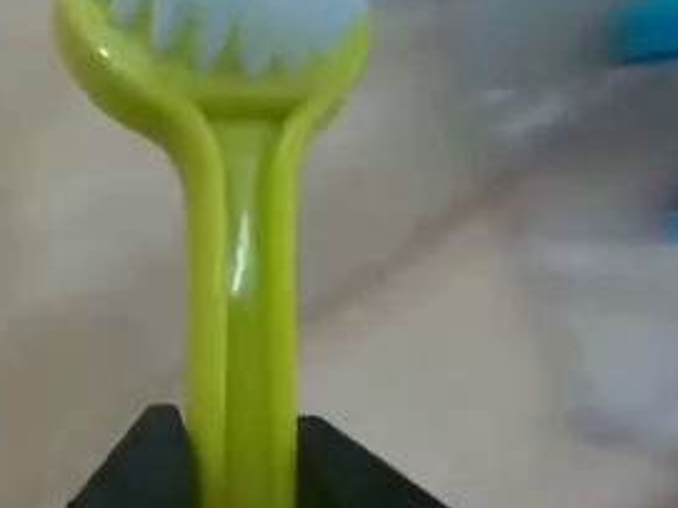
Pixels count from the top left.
> Please compute the straight-line distance between pixel <248, 374> and the yellow-green brush located at <233, 326>. Answer in centimetres. Use a full sentence.
The distance of pixel <248, 374> from the yellow-green brush located at <233, 326> is about 0.6 cm.
> From pixel <321, 391>, how far is pixel <456, 176> (centimetres)? Use a full sentence.
The vector from pixel <321, 391> to pixel <456, 176> has a length of 6.0 cm.
> Determine the distance from pixel <3, 316> to pixel <604, 98>. Answer in centimetres. Use a full sentence.
Measured in 3D, the distance from pixel <3, 316> to pixel <604, 98> is 16.1 cm.
